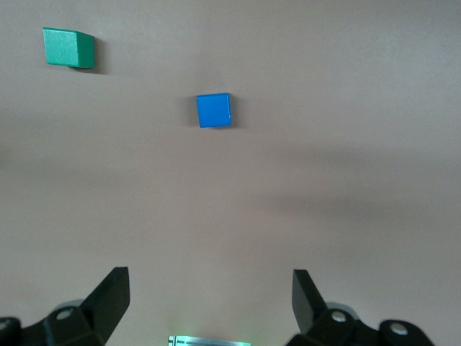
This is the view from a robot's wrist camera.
**Estimate depth: the blue block. Report lengths in m.**
0.434m.

**How far off is the blue block located at (214, 110) from the green cube located at (68, 48)? Report lengths in m.**
0.229m.

**Check whether the width of the blue block is under 0.028m. Answer yes or no.**
No.

**distance from camera to the green cube? Report lengths in m.**
0.403m.

